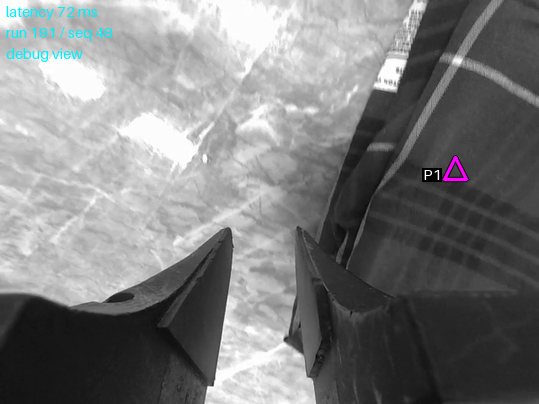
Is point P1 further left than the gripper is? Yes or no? No
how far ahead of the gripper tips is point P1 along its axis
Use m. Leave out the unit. 0.028
